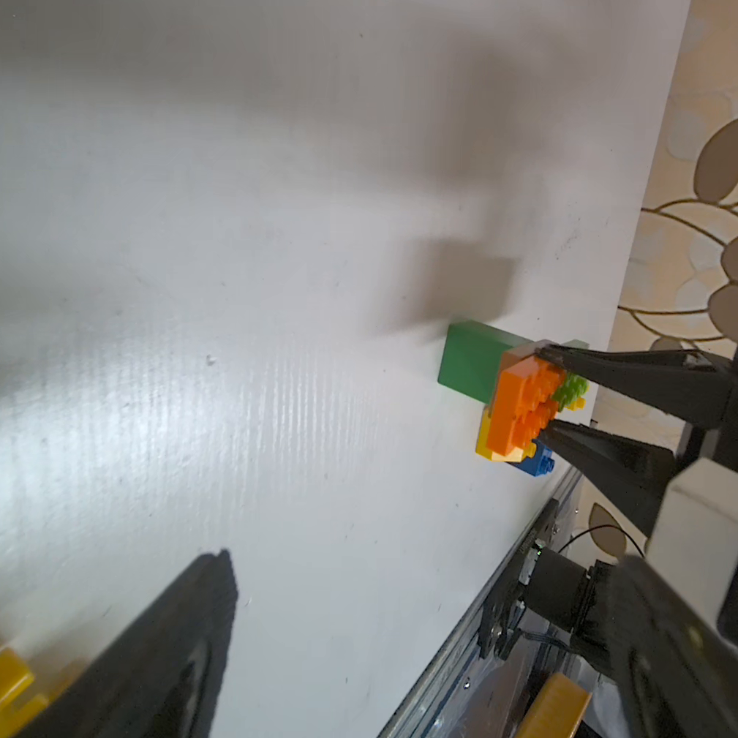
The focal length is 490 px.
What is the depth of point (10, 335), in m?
0.10
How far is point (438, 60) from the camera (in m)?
0.19
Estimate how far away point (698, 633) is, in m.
0.07
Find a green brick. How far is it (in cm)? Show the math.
Position in the image: (475, 345)
Endpoints: (462, 392), (492, 327)
Size in pixels = sqrt((492 - 462)^2 + (392 - 327)^2) = 72 px
True size: about 3.7 cm
Distance = focal length * true size / size in pixels = 490 * 3.7 / 72 = 25.2 cm
